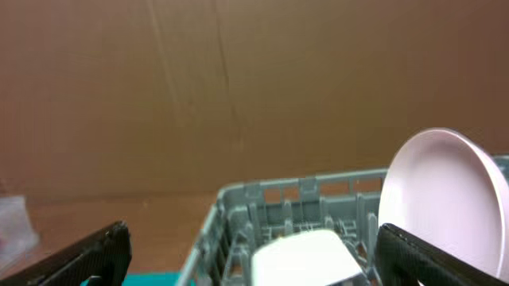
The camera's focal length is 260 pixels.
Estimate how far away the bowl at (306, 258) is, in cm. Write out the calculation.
Actual span: about 10.2 cm
Edges: (252, 257), (354, 257)
Span in the image = 354 - 252 = 102 px
Distance from the camera = focal length * actual span / span in the image = 260 * 10.2 / 102 = 26.0 cm
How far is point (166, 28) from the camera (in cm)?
58.9
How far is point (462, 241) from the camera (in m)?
0.24
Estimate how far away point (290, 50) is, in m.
0.57
